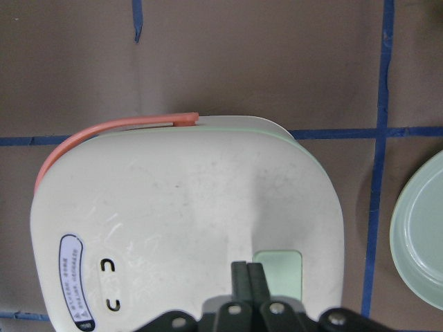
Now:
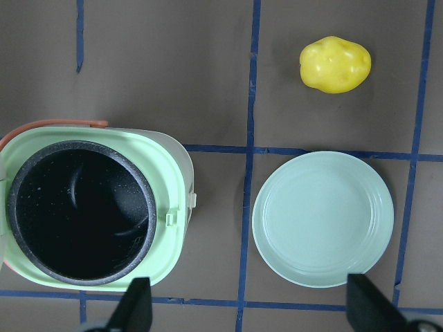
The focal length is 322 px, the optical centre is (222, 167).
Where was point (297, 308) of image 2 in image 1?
out of view
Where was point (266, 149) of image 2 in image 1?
[406, 130]
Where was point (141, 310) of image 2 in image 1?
on the gripper
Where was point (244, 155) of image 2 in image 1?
[373, 140]
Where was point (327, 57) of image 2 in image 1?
out of view
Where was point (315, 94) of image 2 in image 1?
out of view
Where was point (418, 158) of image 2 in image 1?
out of view
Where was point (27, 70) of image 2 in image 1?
[71, 45]
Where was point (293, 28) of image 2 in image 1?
out of view
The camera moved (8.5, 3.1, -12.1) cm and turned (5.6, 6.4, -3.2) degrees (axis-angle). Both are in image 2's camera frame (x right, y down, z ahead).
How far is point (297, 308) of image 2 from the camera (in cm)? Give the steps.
Match in image 1: out of view, so can't triangulate
Depth ≈ 49.5 cm
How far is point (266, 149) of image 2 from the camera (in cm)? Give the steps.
Match in image 1: (406, 130)
Lens distortion: small
Without the rotation = (406, 130) rotated by (-5.6, -6.4, 3.2) degrees = (361, 172)
Disparity in x = 361 − 266 = 95 px
Pixels from centre = 361 − 222 = 139 px
Depth = (focal length × move right − pixels from centre × move ahead) / disparity = (322 × 8.5 − 139 × (-12.1)) / 95 = (2737 − (-1681.9)) / 95 = 4418.9 / 95 = 46.5 cm
